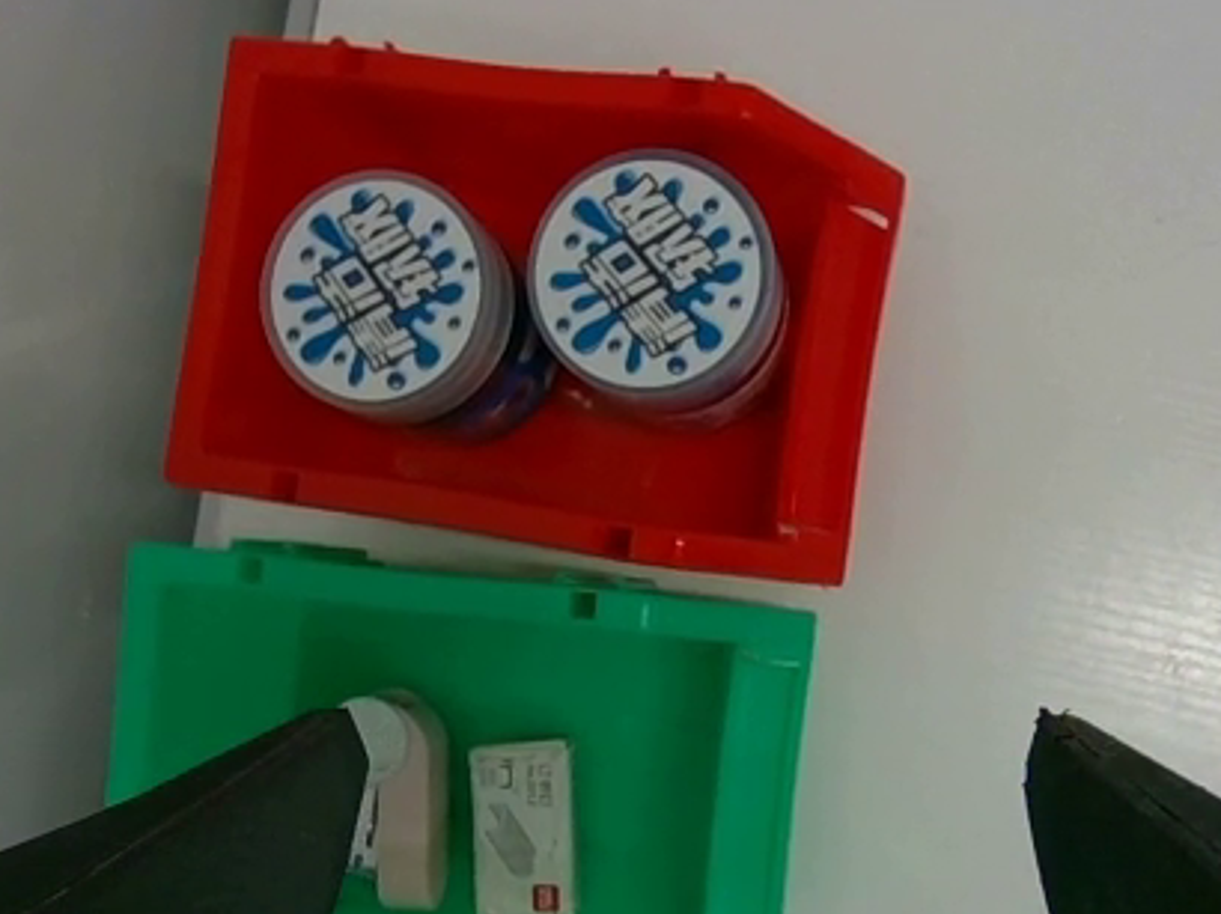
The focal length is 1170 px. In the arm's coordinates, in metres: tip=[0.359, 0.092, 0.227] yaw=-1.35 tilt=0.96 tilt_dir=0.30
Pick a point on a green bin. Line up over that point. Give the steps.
Green bin: pixel (769, 769)
Spot straight below the gripper: (781, 710)
Error right in the picture ≈ -0.004 m
Error up in the picture ≈ -0.017 m
Picture right, in the arm's axes = (cos(yaw), sin(yaw)) = (cos(-1.35), sin(-1.35)) = (0.219, -0.976)
Picture up, in the arm's axes = (-sin(yaw), cos(yaw)) = (0.976, 0.219)
Move = error right × picture right + error up × picture up = -0.004 × (0.219, -0.976) + (-0.017) × (0.976, 0.219) = (-0.017, 0.000) m
Target = tip + move = (0.359, 0.092) + (-0.017, 0.000) = (0.342, 0.092) m
Distance to move = √((-0.017)² + 0.000²) = 0.017 m
Lined up to begin with (within 0.02 m)? 0.017 < 0.02, so yes
